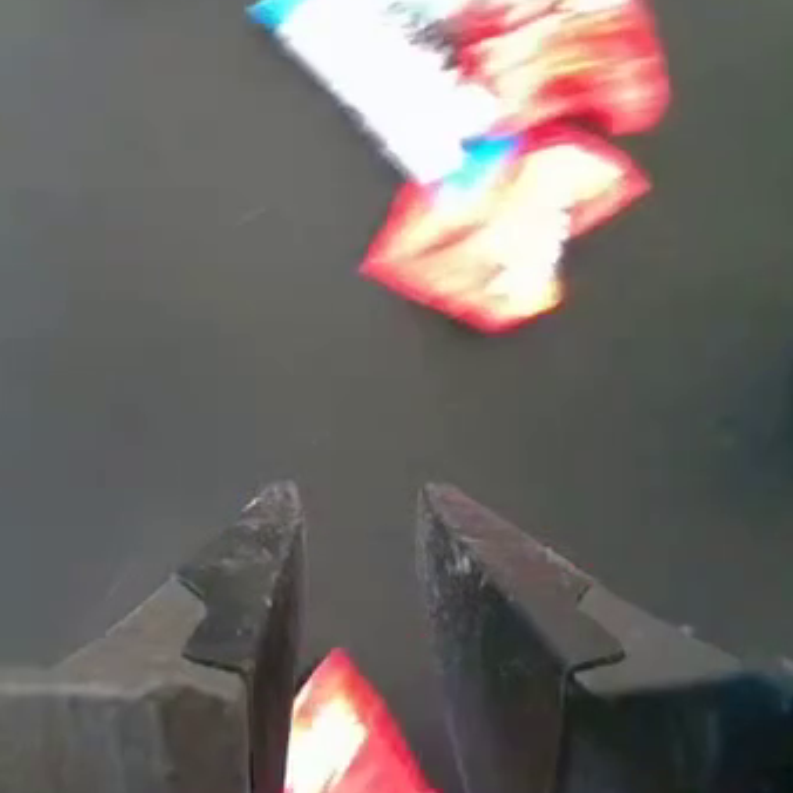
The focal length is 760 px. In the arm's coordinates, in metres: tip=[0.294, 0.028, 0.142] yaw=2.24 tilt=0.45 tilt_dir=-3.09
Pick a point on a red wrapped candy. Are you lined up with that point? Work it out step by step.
Red wrapped candy: at (336, 733)
Where the gripper would land: (207, 455)
Error right in the image ≈ 0.045 m
Error up in the image ≈ -0.098 m
Image right, in the arm's axes = (cos(yaw), sin(yaw)) = (cos(2.24), sin(2.24)) = (-0.620, 0.784)
Image up, in the arm's axes = (-sin(yaw), cos(yaw)) = (-0.784, -0.620)
Move = error right · image right + error up · image up = 0.045 · (-0.620, 0.784) + (-0.098) · (-0.784, -0.620) = (0.049, 0.096) m
Target = tip + move = (0.294, 0.028) + (0.049, 0.096) = (0.343, 0.124) m
Distance to move = √(0.049² + 0.096²) = 0.108 m
Lined up (within 0.02 m)? 0.108 ≥ 0.02, so no
